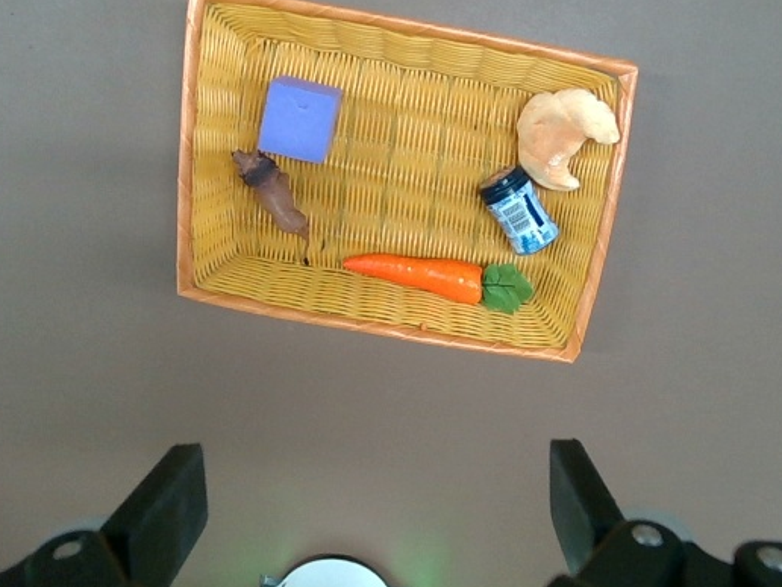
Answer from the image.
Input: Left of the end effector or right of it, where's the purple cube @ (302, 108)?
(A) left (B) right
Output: (A) left
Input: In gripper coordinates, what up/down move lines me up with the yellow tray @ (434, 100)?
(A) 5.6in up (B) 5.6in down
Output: (A) 5.6in up
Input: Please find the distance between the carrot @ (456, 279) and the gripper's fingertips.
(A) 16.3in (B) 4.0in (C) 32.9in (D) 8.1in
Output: (A) 16.3in
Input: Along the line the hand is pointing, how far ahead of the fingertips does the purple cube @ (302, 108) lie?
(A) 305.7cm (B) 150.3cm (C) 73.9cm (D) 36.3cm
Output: (D) 36.3cm
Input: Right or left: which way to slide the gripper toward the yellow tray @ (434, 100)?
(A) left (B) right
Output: (B) right
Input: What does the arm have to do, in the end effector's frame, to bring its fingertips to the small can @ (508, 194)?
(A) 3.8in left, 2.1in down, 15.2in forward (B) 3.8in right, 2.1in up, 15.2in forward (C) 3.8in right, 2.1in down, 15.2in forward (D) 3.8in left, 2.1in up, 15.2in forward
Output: (B) 3.8in right, 2.1in up, 15.2in forward
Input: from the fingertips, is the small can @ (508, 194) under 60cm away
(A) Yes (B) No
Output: (A) Yes
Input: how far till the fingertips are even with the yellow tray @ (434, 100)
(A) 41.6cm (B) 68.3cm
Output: (A) 41.6cm
